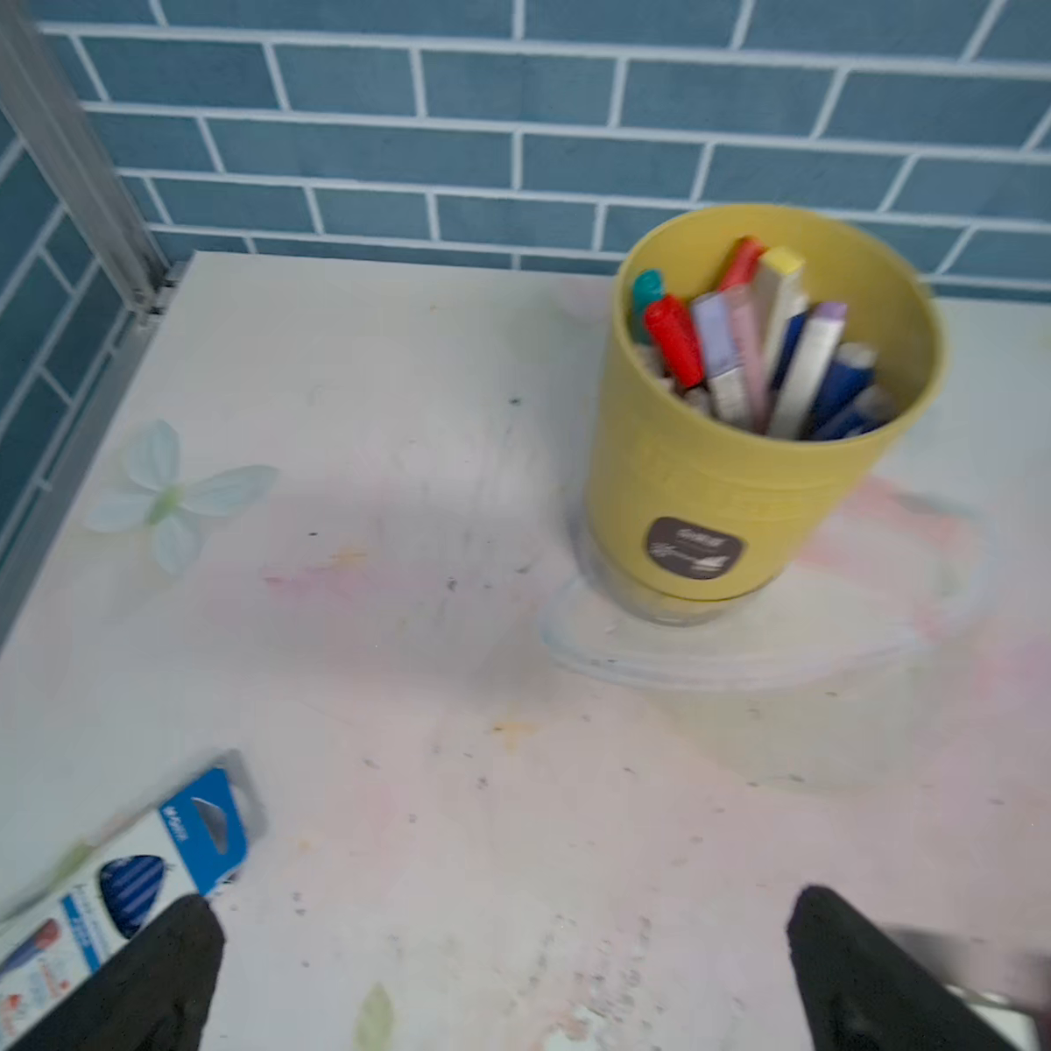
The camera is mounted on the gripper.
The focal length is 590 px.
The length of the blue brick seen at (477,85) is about 12 centimetres.
